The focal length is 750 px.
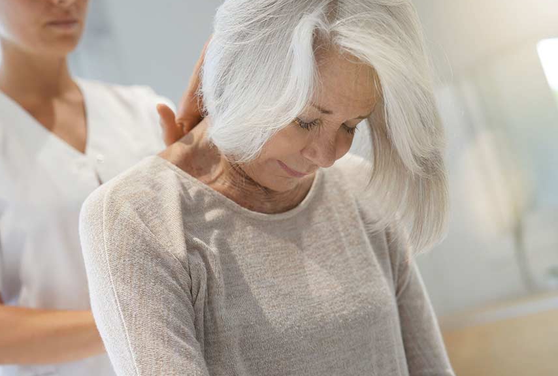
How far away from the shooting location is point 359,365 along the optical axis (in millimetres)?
1082

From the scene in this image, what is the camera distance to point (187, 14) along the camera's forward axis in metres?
2.11

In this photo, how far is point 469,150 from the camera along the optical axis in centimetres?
184

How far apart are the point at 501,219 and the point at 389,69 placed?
999 millimetres

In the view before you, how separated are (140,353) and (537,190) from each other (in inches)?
46.9

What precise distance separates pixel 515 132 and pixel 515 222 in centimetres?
22

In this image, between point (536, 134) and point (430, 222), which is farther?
point (536, 134)

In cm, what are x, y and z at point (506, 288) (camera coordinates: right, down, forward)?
(55, 25, 183)

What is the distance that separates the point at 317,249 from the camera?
1132 mm

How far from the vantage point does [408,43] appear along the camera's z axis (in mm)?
986

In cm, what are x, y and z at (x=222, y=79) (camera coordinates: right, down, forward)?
(-8, -15, 100)

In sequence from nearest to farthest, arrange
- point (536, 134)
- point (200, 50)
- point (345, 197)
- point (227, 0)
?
1. point (227, 0)
2. point (345, 197)
3. point (536, 134)
4. point (200, 50)

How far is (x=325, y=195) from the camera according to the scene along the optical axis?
1195mm

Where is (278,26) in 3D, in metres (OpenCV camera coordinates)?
(0.00, -0.21, 0.95)

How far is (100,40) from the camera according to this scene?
213 centimetres

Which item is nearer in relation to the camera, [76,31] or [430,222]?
[430,222]

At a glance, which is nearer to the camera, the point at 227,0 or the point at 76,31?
the point at 227,0

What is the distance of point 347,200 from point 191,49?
1.07 meters

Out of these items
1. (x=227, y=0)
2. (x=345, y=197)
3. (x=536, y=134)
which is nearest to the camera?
(x=227, y=0)

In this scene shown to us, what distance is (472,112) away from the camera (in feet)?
5.97

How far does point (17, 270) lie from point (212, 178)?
18.9 inches

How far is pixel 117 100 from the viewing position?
1.59 m

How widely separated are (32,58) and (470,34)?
3.39 ft
